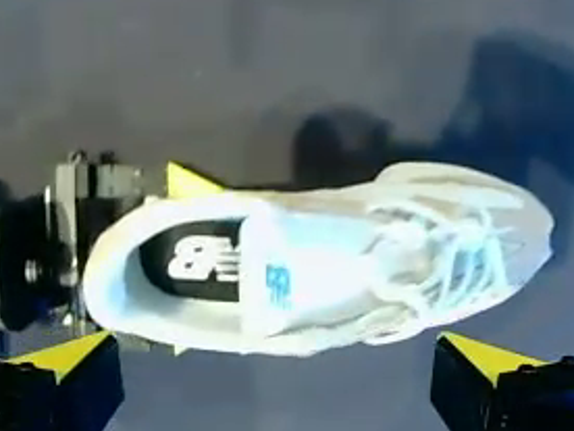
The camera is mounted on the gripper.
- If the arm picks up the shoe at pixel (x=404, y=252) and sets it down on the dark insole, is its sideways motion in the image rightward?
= no
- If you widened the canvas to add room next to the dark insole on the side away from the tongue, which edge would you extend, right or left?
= left
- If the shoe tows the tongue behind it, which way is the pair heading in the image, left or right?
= right
